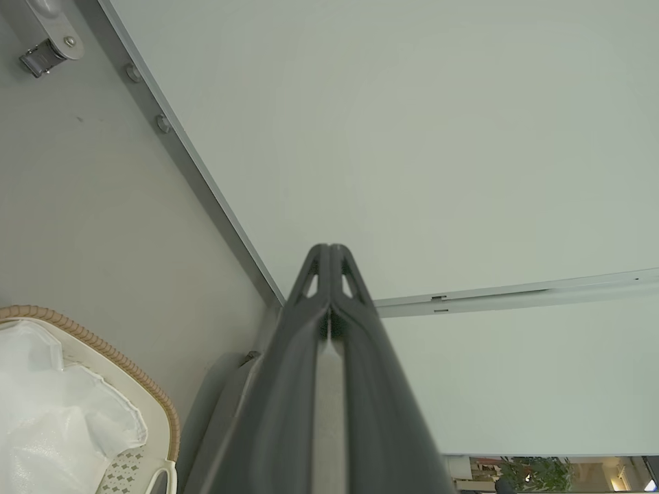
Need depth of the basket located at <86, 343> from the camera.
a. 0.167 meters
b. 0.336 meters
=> b. 0.336 meters
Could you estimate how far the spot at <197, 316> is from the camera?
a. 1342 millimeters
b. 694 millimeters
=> b. 694 millimeters
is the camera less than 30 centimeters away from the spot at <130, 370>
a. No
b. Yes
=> a. No
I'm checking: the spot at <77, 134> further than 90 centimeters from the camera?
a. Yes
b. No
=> b. No
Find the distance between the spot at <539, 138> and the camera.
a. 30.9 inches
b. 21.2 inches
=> b. 21.2 inches
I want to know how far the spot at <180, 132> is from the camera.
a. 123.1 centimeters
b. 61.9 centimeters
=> b. 61.9 centimeters
